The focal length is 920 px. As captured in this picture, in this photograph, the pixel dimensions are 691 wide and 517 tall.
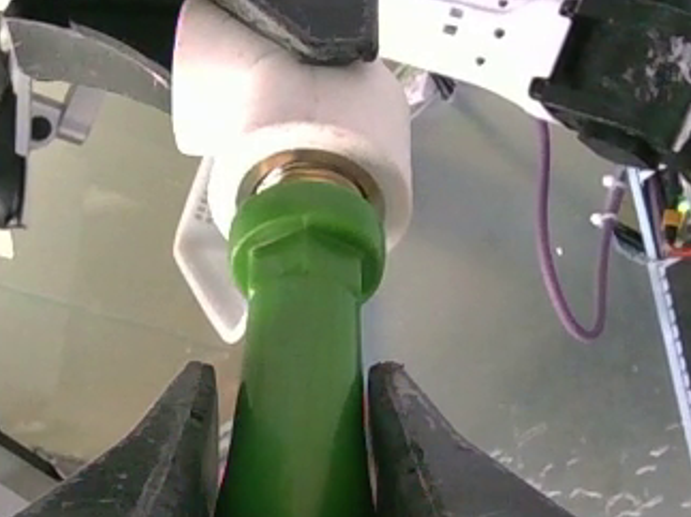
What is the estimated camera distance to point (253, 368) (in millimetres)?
131

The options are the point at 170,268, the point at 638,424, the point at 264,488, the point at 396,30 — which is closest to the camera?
the point at 264,488

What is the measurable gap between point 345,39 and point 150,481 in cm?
10.4

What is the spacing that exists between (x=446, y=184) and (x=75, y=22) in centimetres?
62.6

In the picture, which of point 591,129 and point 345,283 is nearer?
point 345,283

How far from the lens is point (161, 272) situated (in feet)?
5.410

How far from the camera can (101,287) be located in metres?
1.661

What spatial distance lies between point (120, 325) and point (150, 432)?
1709 mm

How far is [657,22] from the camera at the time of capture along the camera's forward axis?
0.481 meters

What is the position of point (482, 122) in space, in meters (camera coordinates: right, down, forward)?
(0.120, -0.120, 0.823)

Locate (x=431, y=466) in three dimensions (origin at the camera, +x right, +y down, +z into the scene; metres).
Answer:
(0.009, 0.021, 0.095)

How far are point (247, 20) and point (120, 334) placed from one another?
5.481 feet

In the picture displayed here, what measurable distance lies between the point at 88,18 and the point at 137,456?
0.172 m

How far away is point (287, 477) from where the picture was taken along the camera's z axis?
4.53 inches

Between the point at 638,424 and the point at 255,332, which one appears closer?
the point at 255,332

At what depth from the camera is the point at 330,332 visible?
5.26 inches

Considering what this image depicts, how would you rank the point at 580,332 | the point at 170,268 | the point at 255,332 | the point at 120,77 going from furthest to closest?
the point at 170,268, the point at 580,332, the point at 120,77, the point at 255,332

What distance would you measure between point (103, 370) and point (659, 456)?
4.915ft

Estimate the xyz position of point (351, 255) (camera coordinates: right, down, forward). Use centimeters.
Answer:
(0.1, -0.1, 14.9)

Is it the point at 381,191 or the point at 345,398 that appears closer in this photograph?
the point at 345,398

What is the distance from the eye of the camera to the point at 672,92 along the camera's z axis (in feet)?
1.585

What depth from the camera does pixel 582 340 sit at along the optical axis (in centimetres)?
63.8

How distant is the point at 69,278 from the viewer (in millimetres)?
1637
